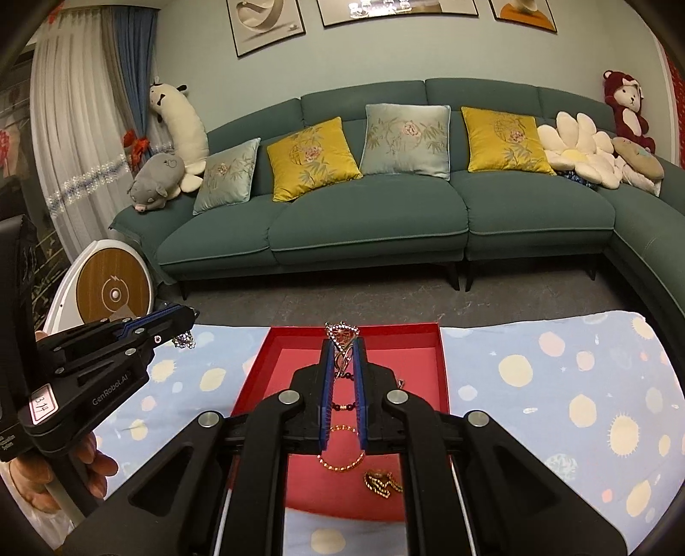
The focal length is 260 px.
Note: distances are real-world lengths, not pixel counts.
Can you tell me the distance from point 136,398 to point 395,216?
847 mm

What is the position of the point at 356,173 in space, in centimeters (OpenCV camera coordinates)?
(6.4, -47.3, 113.3)

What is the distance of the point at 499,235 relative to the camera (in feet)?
2.410

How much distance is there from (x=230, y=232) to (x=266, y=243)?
7.45 inches

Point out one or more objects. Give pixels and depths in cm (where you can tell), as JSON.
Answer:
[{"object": "long green sofa", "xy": [368, 223], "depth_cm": 84.0}, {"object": "gold bracelet", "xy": [343, 462]}, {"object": "sparkly pendant", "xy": [343, 338]}, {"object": "round wooden disc", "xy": [116, 291], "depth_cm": 89.6}]

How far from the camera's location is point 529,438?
19.7 centimetres

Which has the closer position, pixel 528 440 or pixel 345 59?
pixel 528 440

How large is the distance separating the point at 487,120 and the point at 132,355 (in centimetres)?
138.7

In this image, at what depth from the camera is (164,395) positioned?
343 mm

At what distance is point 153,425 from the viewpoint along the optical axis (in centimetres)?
29.0

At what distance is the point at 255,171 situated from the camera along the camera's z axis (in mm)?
1315

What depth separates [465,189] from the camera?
0.857 m

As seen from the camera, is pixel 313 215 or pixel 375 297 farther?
pixel 375 297

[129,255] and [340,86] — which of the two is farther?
[340,86]

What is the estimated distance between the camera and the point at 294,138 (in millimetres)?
1187

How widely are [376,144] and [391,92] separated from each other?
397 mm

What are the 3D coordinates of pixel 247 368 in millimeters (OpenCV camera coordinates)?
(-149, 142, 376)

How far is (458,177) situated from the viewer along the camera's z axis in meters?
0.968
